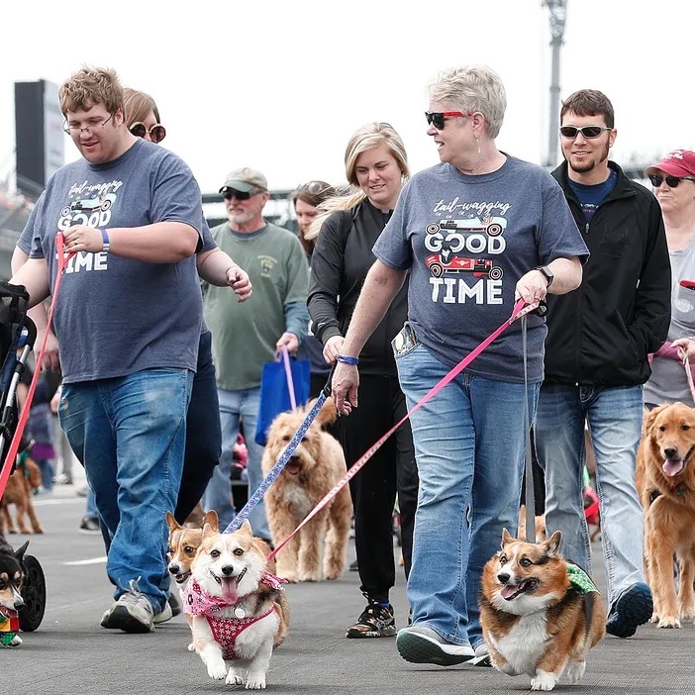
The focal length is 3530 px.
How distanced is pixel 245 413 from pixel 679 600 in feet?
19.8

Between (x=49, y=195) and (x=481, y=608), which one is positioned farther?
(x=49, y=195)

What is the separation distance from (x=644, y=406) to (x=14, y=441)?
11.8 feet

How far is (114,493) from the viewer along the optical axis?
1596 centimetres

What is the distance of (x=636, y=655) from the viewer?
45.6 feet

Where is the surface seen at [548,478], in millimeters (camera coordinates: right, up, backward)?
(880, -573, -15423)

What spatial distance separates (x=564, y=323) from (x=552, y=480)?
2.35ft

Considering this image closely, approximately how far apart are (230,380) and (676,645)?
8.09 meters

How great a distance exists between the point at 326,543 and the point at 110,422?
23.5 ft

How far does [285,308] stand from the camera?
22.7 m

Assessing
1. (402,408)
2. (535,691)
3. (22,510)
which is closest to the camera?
(535,691)

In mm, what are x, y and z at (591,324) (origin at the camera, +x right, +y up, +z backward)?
(1041, 99, -15066)

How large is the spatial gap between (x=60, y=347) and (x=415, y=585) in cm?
338

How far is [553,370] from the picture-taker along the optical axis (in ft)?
49.6

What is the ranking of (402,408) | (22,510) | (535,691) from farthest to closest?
(22,510), (402,408), (535,691)

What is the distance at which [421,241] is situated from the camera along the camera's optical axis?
41.4 ft

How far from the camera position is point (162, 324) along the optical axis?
15381 mm

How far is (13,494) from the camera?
32.0m

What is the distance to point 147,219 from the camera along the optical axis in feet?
50.2

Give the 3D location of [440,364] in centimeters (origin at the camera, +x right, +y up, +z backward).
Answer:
(33, -6, -1277)

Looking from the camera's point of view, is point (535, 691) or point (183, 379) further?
point (183, 379)

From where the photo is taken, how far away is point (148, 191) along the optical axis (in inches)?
606

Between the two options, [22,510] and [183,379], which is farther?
[22,510]
